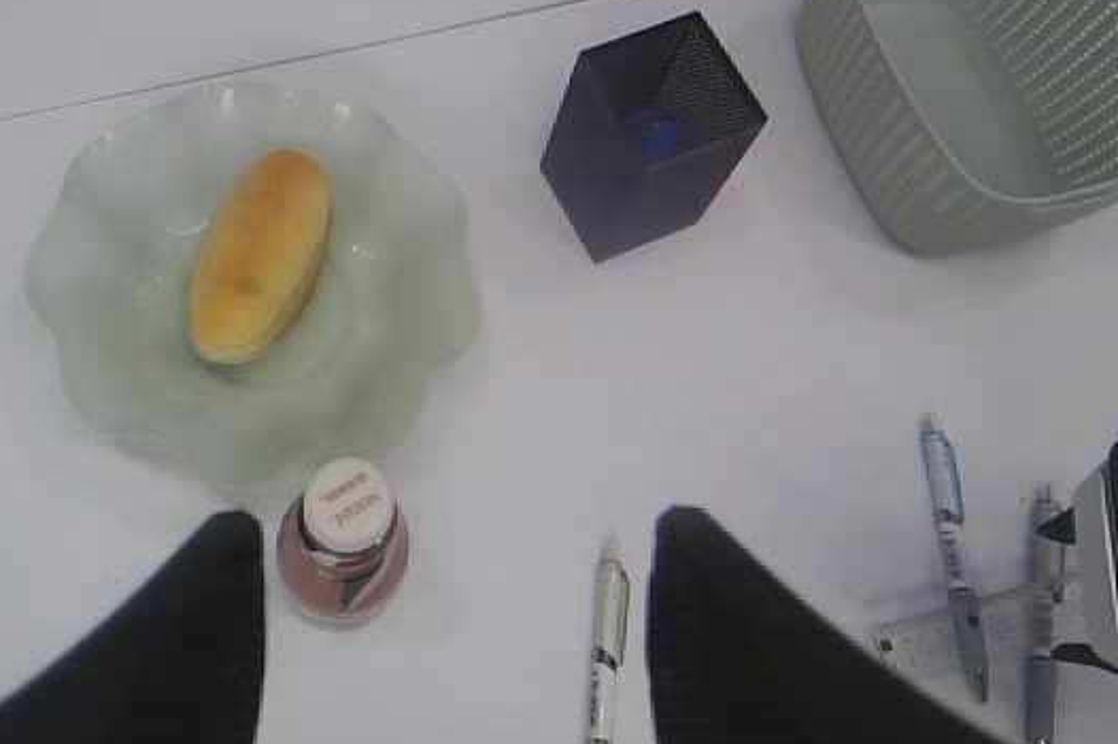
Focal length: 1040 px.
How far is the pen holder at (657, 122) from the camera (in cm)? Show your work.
True span ≈ 12.3 cm
Opposite edges: (550, 187), (740, 79)
Span in pixels = √((740 - 550)² + (187 - 79)²) = 219 px
Distance = focal length · true span / span in pixels = 1040 · 12.3 / 219 = 58.4 cm
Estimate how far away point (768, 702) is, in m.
0.083
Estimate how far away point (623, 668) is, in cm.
51.0
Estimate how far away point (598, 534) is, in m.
0.534
